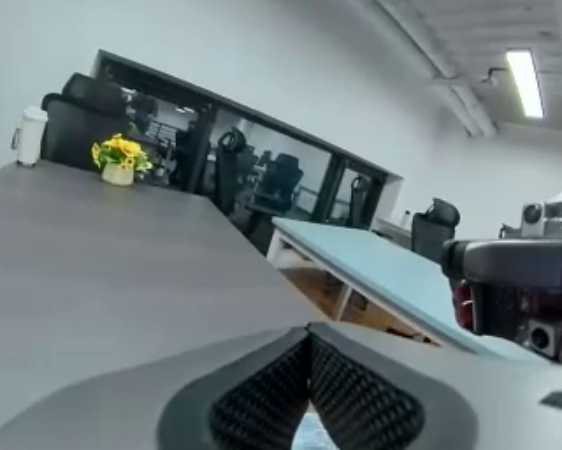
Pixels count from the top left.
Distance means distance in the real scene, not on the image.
I'm wondering how far the spot at pixel column 155, row 145 is from the spot at pixel column 473, row 162. Reply in plain English. Answer: I'd say 3.95 metres.
I'm wondering how far the spot at pixel column 137, row 43 is from the spot at pixel column 167, row 174. Reply in plain English. Answer: I'd say 1.07 metres.
I'm wondering how far the spot at pixel column 129, row 62 is from the spot at pixel column 158, row 72. Reply in plain English. Answer: I'd say 0.22 metres.
Which one is deeper in the image, the spot at pixel column 167, row 174 or the spot at pixel column 137, row 43? Reply in plain English. Answer: I'd go with the spot at pixel column 167, row 174.
Give me the range from the camera to the spot at pixel column 129, row 62. Reply in plain English. Answer: Close to 1.49 metres.
How far from the camera would you say the spot at pixel column 155, row 145 is? Reply in plain English. Answer: 2.02 metres.
How much more distant than the spot at pixel column 160, row 340 is the spot at pixel column 473, row 162? Reply in plain English. Answer: Close to 2.79 metres.
Please report the distance between the lens and the spot at pixel column 158, row 72. Reply in plain English. Answer: Roughly 1.58 metres from the viewpoint.
